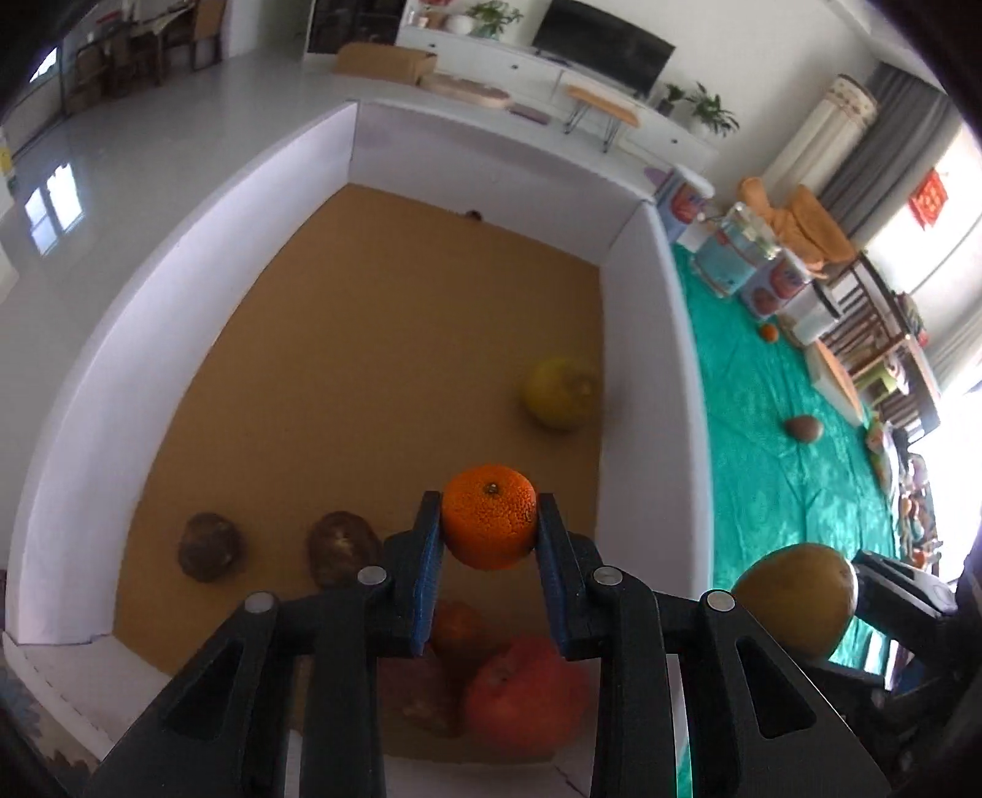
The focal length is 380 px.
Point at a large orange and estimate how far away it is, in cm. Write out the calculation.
Pixel: (489, 503)
Opposite edges: (442, 517), (536, 517)
Apparent size = 536 - 442 = 94 px
True size: about 2.7 cm
Distance from the camera = focal length * true size / apparent size = 380 * 2.7 / 94 = 10.9 cm
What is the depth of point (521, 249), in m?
0.34
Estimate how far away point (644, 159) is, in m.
2.05
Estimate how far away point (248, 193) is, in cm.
17.6
